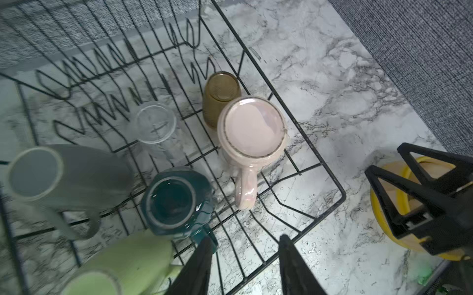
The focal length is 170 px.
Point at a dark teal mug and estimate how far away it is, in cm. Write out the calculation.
Position in the image: (176, 202)
Endpoints: (144, 193), (211, 213)
Size in pixels = √((211 − 144)² + (213 − 193)²) = 70 px
Physical size ≈ 6.8 cm
Depth = focal length × physical size / size in pixels = 170 × 6.8 / 70 = 16.5 cm
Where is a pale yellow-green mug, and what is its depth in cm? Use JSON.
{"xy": [130, 268], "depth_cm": 16.5}
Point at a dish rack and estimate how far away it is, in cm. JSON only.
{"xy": [110, 74], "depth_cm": 32.9}
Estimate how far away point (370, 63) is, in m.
0.424
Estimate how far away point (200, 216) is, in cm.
16.8
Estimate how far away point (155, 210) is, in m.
0.160
